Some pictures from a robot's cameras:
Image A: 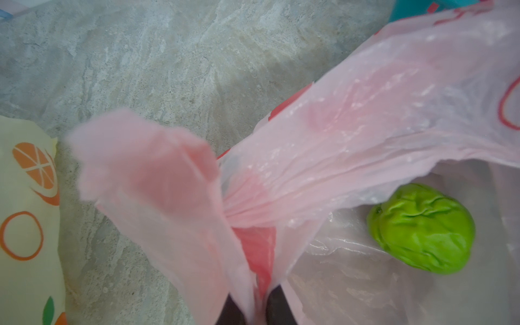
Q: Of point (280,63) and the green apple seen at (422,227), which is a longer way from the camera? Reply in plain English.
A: Looks like point (280,63).
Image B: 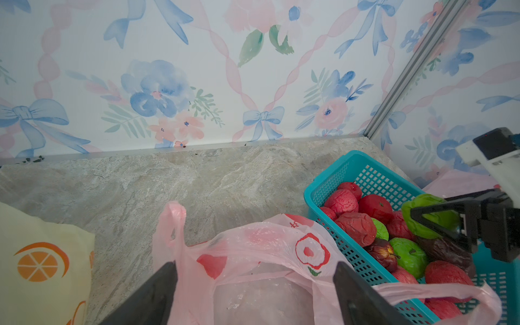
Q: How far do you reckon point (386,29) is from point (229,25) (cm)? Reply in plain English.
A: 45.5 centimetres or so.
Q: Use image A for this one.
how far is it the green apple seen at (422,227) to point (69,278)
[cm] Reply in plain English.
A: 35.0 centimetres
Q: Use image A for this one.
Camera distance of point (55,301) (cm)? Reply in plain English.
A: Estimated at 14.6 centimetres.
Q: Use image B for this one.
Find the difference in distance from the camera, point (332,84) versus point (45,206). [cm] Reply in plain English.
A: Estimated 22.9 centimetres.
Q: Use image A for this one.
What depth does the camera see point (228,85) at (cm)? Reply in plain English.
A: Its depth is about 24.3 centimetres.
